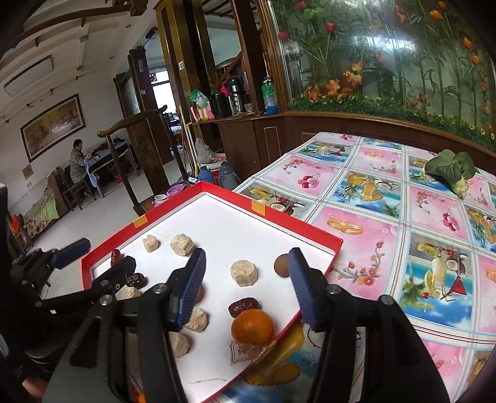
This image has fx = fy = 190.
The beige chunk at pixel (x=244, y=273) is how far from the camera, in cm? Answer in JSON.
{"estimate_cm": 18.3}
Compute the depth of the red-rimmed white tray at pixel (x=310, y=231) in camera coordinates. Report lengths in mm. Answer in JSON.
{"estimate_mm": 213}
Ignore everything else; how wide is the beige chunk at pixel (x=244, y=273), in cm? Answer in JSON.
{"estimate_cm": 2.8}
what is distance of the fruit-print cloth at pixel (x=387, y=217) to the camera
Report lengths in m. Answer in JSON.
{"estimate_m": 0.228}
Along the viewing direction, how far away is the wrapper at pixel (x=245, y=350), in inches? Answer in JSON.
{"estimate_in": 4.4}
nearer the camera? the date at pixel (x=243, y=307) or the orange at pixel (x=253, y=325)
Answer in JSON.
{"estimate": "orange"}
